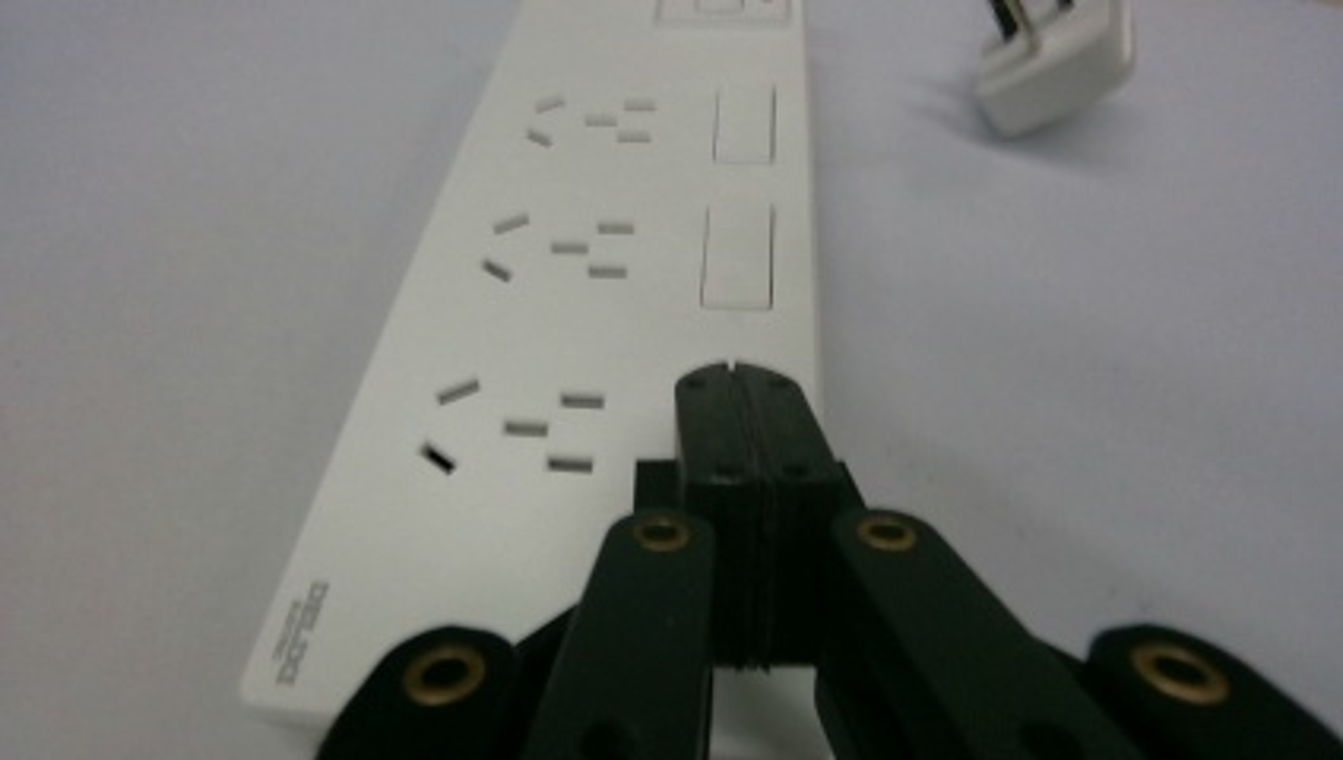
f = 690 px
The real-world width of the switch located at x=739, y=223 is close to 14 mm.
